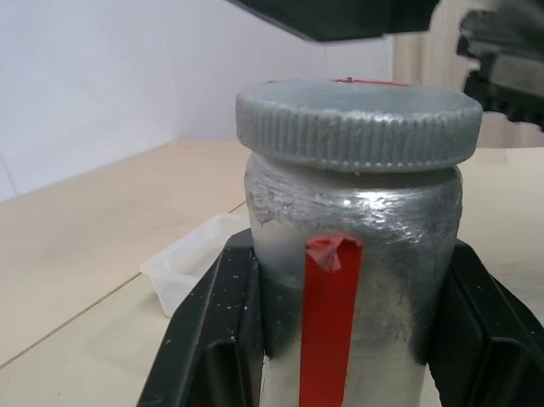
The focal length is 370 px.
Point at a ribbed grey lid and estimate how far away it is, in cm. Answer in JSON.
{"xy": [359, 127], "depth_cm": 5.5}
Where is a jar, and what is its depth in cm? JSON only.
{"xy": [353, 161], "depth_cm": 5.6}
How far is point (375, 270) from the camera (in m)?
0.063
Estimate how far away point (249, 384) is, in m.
0.064
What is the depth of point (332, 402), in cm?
7.5
